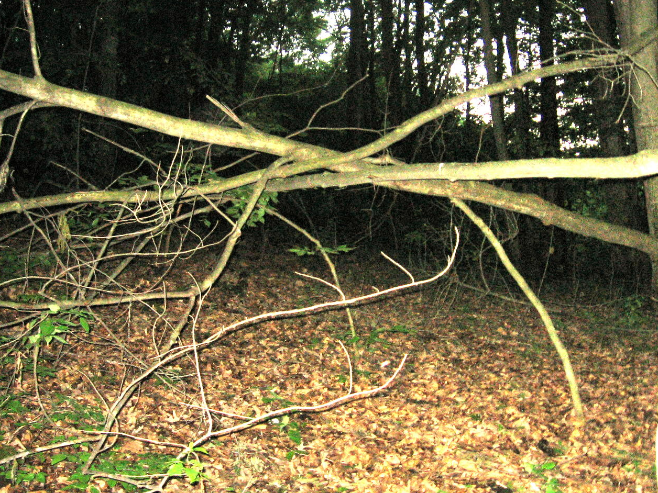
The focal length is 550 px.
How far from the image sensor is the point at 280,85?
18.7 m

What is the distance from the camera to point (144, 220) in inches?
187

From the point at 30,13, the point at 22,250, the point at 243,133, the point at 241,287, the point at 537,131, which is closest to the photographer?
the point at 30,13

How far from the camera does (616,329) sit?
900 centimetres

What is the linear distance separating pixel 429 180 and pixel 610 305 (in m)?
7.19

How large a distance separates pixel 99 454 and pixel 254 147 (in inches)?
105

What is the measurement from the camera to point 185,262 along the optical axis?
885 cm

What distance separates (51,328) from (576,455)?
4.46 metres

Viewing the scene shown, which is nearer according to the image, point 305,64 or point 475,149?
point 475,149

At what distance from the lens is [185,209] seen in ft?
26.1

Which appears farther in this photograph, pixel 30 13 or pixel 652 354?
pixel 652 354

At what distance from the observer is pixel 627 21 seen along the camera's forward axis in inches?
254

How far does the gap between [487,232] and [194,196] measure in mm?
2735

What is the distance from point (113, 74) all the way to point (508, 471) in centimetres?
759

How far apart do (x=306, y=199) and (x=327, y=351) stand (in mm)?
6790

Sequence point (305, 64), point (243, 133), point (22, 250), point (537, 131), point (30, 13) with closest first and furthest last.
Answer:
point (30, 13)
point (243, 133)
point (22, 250)
point (537, 131)
point (305, 64)

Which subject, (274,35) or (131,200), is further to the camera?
(274,35)

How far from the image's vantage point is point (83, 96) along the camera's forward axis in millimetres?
4103

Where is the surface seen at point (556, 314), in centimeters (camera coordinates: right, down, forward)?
(408, 122, 998)

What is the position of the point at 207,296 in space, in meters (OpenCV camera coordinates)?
(-1.71, 0.70, 7.79)

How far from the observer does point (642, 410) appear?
5.96 m

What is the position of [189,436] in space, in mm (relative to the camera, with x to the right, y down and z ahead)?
(-1155, 1570, 4620)

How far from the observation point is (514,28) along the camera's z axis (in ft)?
52.2
